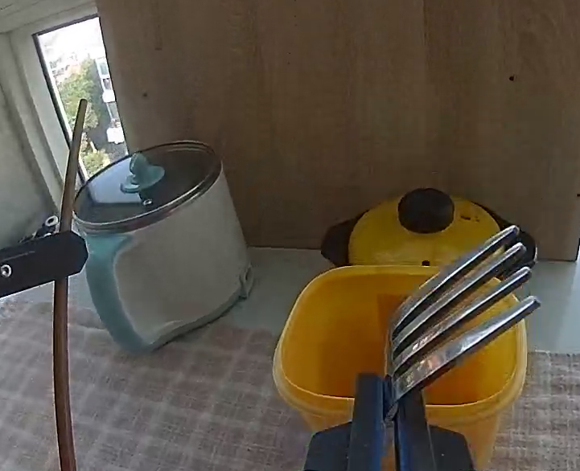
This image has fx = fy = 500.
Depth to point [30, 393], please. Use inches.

19.4 in.

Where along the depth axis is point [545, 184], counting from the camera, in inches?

18.3 in.

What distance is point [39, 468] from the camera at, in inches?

16.0 in.

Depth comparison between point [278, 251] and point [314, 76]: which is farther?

Point [278, 251].

